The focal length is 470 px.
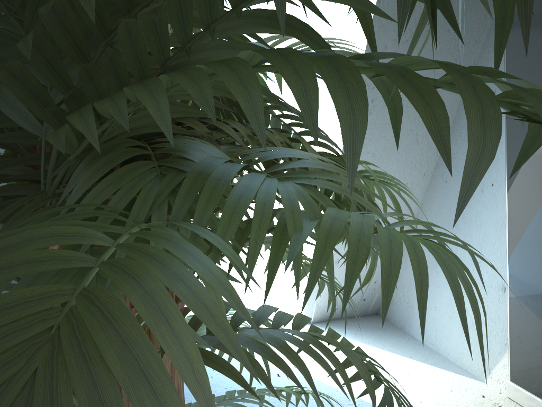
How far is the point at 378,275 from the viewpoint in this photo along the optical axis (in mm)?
2388

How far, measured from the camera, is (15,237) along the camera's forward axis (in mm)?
181

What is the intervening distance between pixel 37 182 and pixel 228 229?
29cm

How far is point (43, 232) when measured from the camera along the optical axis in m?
0.19

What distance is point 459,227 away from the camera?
1843mm

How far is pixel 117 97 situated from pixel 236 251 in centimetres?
12

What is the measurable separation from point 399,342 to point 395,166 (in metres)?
0.84

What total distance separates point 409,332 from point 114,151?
2.20 m

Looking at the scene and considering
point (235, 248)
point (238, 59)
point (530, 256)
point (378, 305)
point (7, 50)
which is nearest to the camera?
point (238, 59)

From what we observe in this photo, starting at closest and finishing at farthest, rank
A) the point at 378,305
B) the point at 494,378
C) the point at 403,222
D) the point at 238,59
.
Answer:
the point at 238,59
the point at 403,222
the point at 494,378
the point at 378,305

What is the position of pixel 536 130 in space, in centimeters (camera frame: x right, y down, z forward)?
(13, -4, 24)

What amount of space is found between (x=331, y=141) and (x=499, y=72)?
376mm

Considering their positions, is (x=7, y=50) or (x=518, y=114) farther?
(x=7, y=50)

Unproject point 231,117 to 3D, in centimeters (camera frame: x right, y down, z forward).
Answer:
(-5, -11, 59)

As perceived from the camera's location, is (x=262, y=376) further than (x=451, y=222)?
No

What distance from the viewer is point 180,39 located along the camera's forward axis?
0.90 feet

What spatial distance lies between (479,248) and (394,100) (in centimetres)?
164

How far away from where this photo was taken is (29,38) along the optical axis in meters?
0.23

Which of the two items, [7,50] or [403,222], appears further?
[7,50]

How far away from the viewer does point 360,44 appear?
1591mm

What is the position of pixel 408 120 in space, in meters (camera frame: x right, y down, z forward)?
(0.53, -0.32, 1.79)

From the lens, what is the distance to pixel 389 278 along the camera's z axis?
0.24 metres

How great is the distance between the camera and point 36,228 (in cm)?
19
